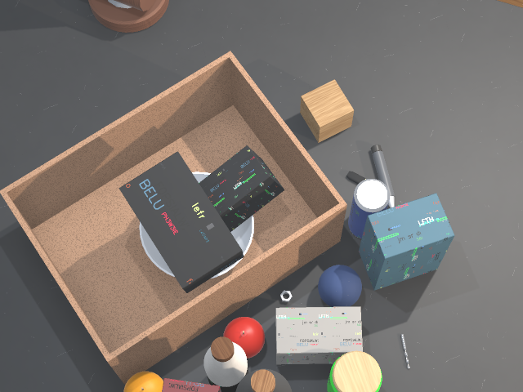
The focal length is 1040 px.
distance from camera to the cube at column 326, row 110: 1.65 metres
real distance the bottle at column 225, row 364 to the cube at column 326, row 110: 0.48 metres
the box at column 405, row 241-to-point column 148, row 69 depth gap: 0.29 metres
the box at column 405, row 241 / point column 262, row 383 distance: 0.33 metres
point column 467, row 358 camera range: 1.57 metres
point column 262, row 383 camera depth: 1.26 metres
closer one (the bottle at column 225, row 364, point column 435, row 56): the bottle at column 225, row 364
